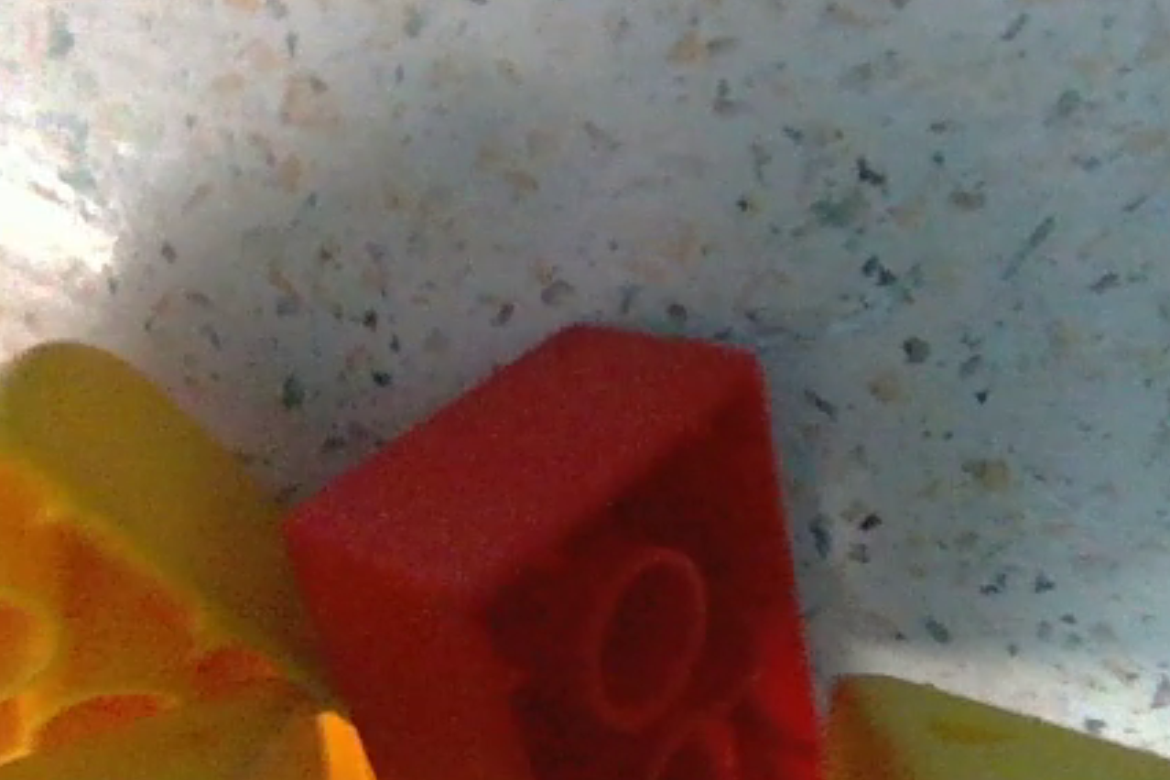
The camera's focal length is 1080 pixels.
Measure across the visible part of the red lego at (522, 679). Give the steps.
Actual span: about 3.6 cm
Opposite edges: (350, 707), (801, 636)
Span in pixels = sqrt((801 - 350)^2 + (707 - 636)^2) = 457 px
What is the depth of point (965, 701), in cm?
8.3
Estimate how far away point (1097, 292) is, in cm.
8.5
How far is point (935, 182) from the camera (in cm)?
8.3
